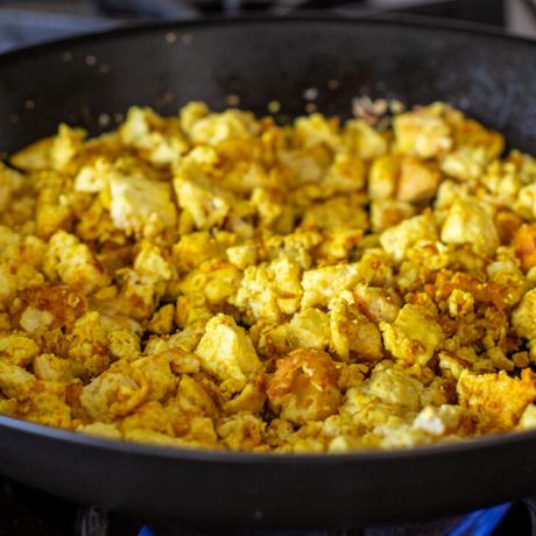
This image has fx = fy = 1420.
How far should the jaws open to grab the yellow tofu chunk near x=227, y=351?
2 centimeters.
